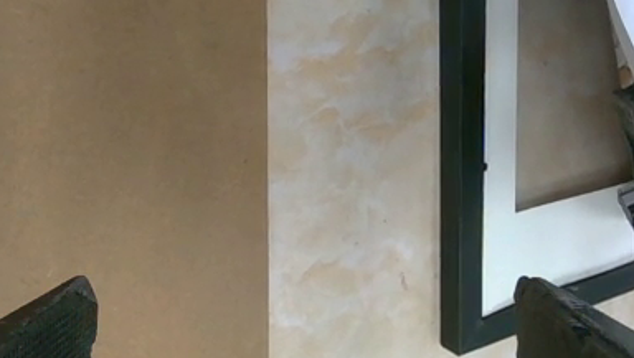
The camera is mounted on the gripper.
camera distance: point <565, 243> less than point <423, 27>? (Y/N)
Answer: N
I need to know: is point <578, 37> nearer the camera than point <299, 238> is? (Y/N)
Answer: N
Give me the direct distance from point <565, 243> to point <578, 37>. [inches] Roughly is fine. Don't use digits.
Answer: five inches
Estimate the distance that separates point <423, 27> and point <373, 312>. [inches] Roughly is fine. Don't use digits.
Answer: five inches
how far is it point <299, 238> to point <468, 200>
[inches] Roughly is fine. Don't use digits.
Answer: four inches
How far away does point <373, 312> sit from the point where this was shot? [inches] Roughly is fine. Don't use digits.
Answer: fourteen inches
